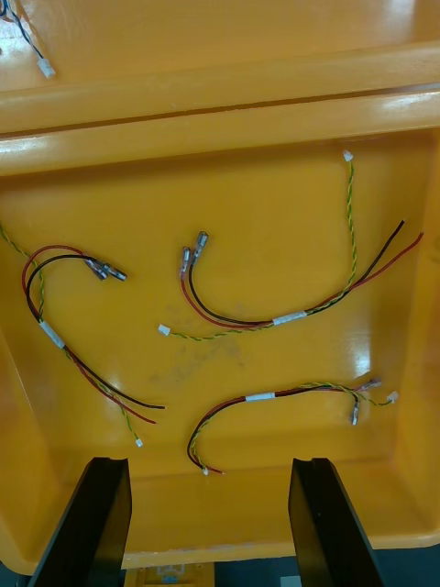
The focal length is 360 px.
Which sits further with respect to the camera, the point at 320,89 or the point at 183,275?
the point at 183,275

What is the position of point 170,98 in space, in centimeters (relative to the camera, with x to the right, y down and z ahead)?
(-1.7, -7.9, 14.7)

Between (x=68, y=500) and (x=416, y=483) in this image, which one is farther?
(x=68, y=500)

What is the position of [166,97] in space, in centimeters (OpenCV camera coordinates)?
(-1.9, -8.0, 14.6)

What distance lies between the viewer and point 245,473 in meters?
0.319

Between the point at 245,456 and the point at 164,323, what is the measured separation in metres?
0.147

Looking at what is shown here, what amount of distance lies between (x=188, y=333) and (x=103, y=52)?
178mm

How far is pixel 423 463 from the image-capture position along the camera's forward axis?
10.61 inches

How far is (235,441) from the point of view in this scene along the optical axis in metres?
0.307

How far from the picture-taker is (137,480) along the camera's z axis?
12.66 inches

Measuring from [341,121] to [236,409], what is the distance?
0.727 ft

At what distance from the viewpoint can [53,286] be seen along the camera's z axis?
24.6cm

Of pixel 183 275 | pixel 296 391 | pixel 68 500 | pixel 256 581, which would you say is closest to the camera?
pixel 183 275

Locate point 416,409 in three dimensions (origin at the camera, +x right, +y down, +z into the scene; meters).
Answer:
(0.155, 0.088, 0.272)

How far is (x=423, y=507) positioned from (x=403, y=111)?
11.02 inches

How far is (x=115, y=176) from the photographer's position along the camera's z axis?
0.717 ft

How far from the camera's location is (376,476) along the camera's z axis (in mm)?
306

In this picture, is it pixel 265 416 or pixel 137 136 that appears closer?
pixel 137 136

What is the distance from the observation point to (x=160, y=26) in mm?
188

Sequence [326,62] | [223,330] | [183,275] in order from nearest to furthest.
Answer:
[326,62] < [183,275] < [223,330]

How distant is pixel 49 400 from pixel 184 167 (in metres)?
0.209

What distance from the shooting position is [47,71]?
0.193 meters

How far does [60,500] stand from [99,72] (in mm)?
331
